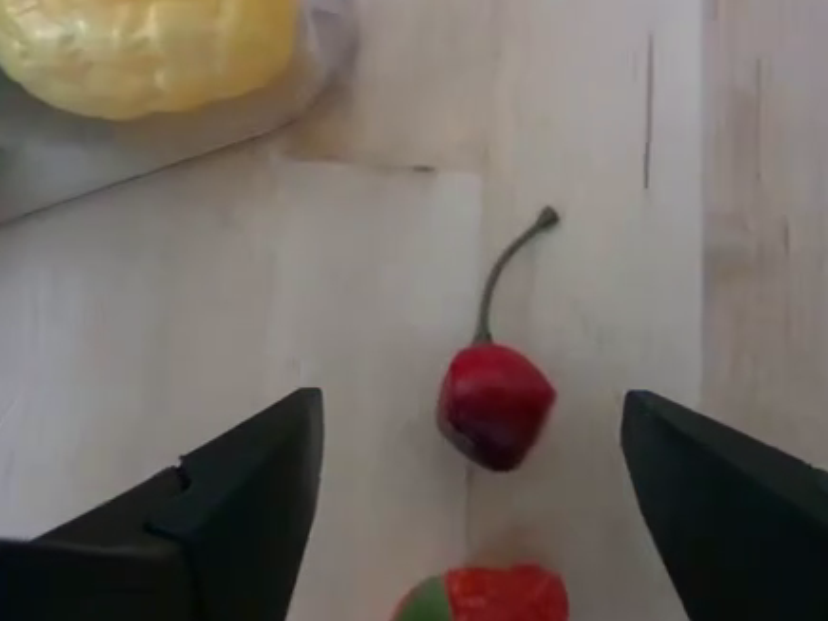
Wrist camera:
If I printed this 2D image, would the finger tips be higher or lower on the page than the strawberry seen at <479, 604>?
higher
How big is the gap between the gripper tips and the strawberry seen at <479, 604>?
3.1 centimetres
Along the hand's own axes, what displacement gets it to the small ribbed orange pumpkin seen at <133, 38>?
5.4 centimetres left, 6.2 centimetres up, 0.6 centimetres forward
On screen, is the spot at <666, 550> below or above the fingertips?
below
